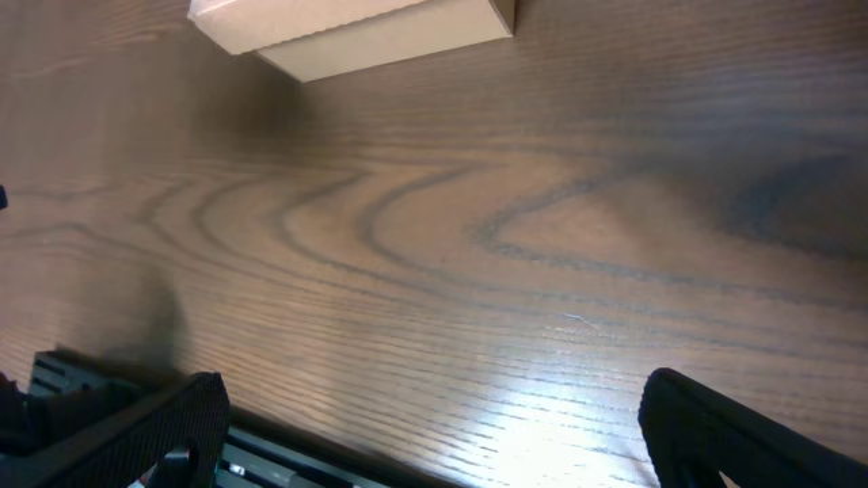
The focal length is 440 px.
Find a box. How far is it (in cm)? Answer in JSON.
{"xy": [323, 38], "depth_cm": 30.3}
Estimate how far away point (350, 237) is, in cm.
33.6
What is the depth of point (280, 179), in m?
0.382
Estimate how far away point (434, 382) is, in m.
0.287
